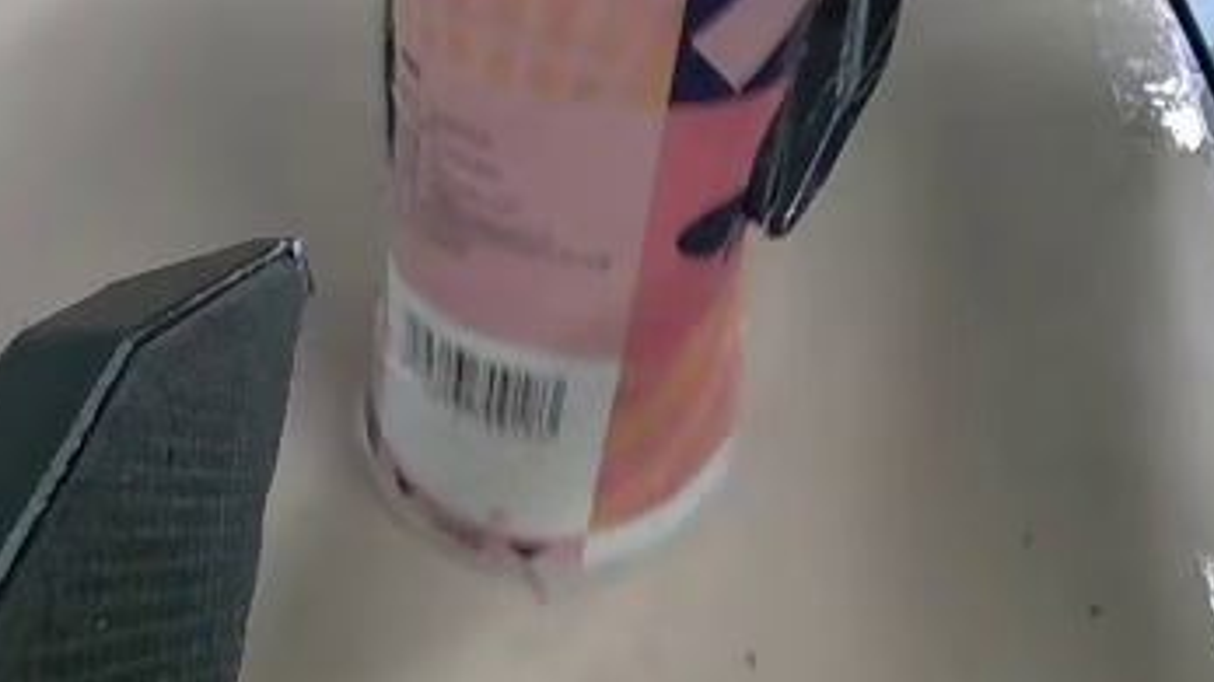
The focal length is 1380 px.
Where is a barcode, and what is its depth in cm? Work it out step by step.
Pixel: (509, 400)
Edges: (399, 350), (561, 417)
Size in pixels = √((561 - 399)² + (417 - 350)²) = 175 px
True size ≈ 2.5 cm
Depth = focal length · true size / size in pixels = 1380 · 2.5 / 175 = 19.7 cm
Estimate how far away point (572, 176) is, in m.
0.168
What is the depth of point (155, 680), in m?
0.073
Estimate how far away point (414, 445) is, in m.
0.207
